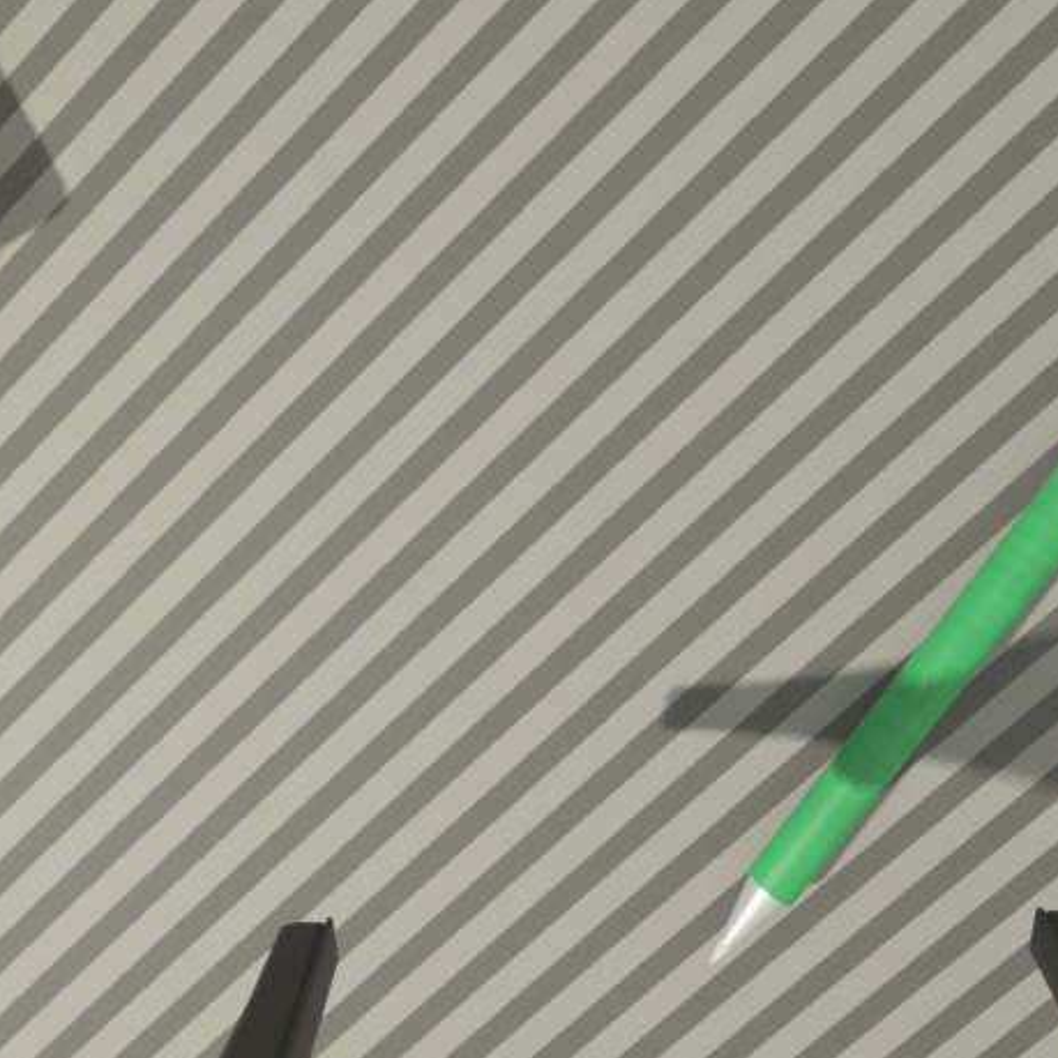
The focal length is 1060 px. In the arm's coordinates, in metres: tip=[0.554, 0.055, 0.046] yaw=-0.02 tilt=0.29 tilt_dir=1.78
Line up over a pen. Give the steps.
Pen: at (960, 644)
Going straight down, the gripper lands at: (678, 795)
Offset right in the picture ≈ 0.043 m
Offset up in the picture ≈ 0.029 m
Picture right, in the arm's axes = (cos(yaw), sin(yaw)) = (cos(-0.02), sin(-0.02)) = (1.000, -0.020)
Picture up, in the arm's axes = (-sin(yaw), cos(yaw)) = (0.020, 1.000)
Move = offset right * picture right + offset up * picture up = 0.043 * (1.000, -0.020) + 0.029 * (0.020, 1.000) = (0.044, 0.028) m
Target = tip + move = (0.554, 0.055) + (0.044, 0.028) = (0.598, 0.083) m
Length of the move = sqrt(0.044^2 + 0.028^2) = 0.052 m
Lined up already (within 0.02 m)? 0.052 >= 0.02, so no
